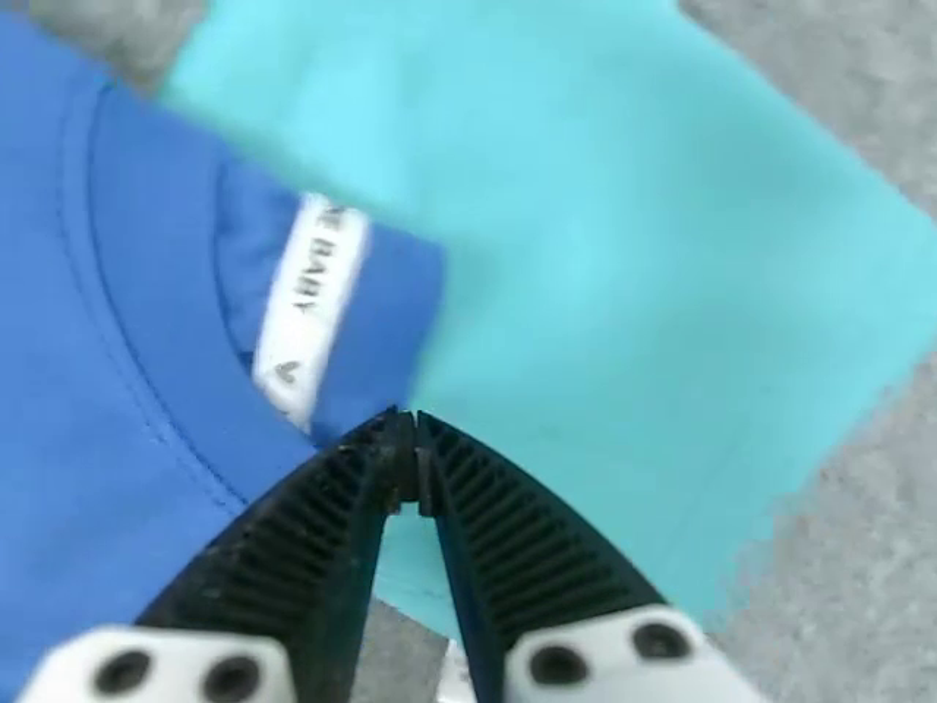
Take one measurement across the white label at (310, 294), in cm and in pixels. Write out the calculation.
True size ≈ 4.0 cm
Edge pixels: (275, 404), (339, 206)
Size in the image = √((339 − 275)² + (404 − 206)²) = 208 px
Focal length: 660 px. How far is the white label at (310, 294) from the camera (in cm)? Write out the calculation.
Depth = focal length × true size / size in the image = 660 × 4.0 / 208 = 12.7 cm
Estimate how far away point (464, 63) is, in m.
0.137
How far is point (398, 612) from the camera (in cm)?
17.5
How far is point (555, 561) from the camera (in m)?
0.094
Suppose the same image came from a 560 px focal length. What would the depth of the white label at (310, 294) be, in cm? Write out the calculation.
Depth = focal length × true size / size in the image = 560 × 4.0 / 208 = 10.8 cm
